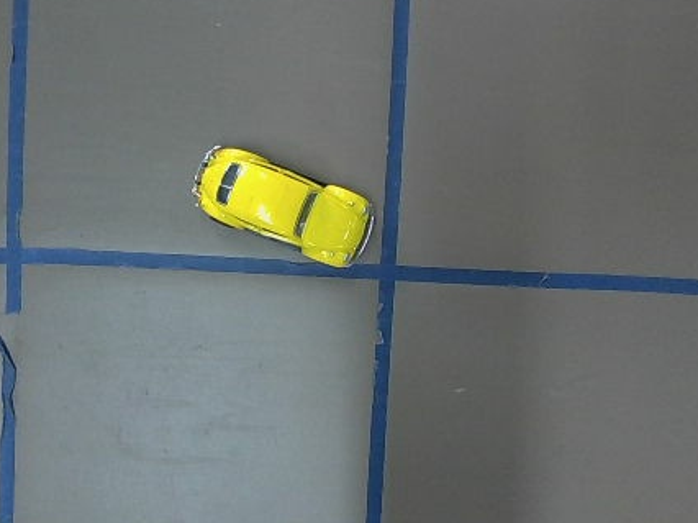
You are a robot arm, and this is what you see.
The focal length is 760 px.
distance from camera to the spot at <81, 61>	18.9 inches
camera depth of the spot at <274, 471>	19.5 inches
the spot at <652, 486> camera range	19.6 inches
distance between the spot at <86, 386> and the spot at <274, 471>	5.3 inches
